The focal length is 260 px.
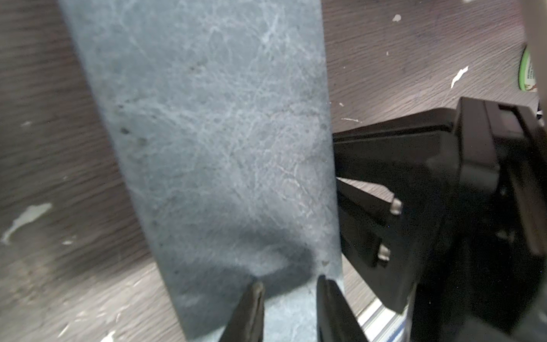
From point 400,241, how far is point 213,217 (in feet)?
0.199

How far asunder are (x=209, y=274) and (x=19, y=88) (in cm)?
7.8

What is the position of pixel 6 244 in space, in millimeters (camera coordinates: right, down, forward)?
(-85, 22, 89)

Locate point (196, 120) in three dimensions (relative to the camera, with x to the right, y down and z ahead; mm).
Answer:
(-21, -13, 71)

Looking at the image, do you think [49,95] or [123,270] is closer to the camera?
[49,95]

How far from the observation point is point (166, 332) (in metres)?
0.129

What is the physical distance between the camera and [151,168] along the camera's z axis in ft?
0.232

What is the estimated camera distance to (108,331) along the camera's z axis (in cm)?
11.4

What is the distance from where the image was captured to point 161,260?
0.259ft

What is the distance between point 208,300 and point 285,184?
0.044 m

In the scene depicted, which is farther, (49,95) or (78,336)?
(78,336)

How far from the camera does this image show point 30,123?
0.084 metres

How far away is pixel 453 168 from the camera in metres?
0.066

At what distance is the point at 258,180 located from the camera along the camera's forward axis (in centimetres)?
8.2

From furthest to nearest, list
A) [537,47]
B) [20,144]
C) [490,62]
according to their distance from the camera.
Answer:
[490,62], [20,144], [537,47]

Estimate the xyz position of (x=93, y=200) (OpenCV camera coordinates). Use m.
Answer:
(-0.065, 0.009, 0.099)

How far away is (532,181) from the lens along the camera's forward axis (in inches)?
2.53

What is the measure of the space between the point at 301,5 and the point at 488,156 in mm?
66

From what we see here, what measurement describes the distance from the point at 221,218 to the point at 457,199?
0.219 feet

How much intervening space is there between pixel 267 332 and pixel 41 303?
8.1cm

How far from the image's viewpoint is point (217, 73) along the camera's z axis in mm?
70

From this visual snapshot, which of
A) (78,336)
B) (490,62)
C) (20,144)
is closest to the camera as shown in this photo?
(20,144)

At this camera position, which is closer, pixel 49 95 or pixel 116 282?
pixel 49 95
